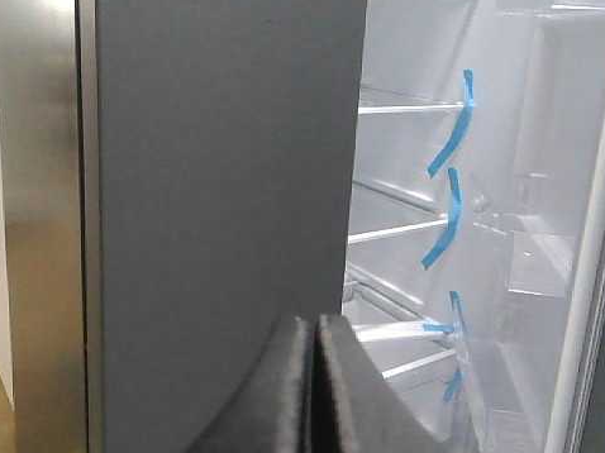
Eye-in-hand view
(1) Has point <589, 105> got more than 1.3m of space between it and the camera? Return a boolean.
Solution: false
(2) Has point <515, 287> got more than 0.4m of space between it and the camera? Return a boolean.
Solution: true
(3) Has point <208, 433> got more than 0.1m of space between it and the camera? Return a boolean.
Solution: false
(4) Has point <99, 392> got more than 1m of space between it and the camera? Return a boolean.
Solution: false
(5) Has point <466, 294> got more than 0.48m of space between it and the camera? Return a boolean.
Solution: true
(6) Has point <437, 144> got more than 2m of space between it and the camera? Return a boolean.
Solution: false
